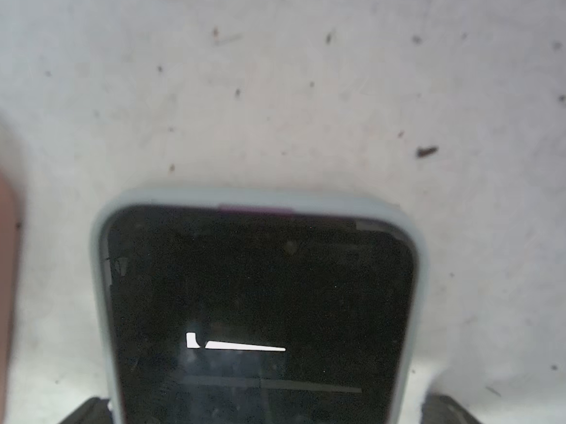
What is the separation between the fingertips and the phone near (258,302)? Approximately 0.034 meters
